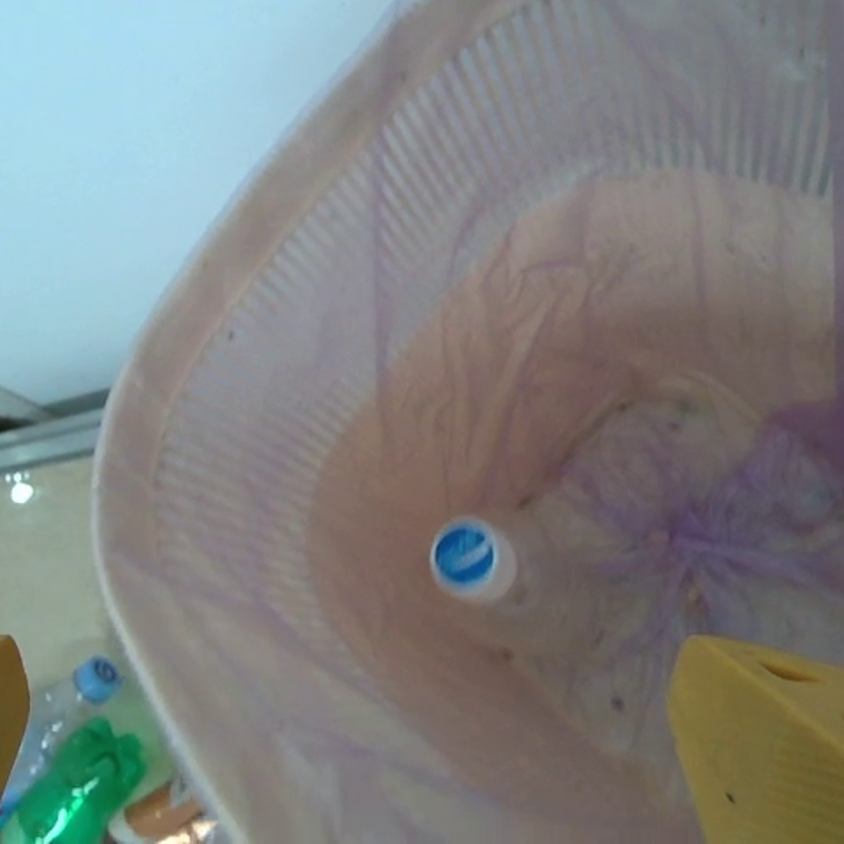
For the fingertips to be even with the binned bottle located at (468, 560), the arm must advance 15.0 centimeters.
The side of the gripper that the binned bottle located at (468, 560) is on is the right.
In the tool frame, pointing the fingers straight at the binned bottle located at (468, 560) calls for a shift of 4.8 centimeters right and 10.0 centimeters down.
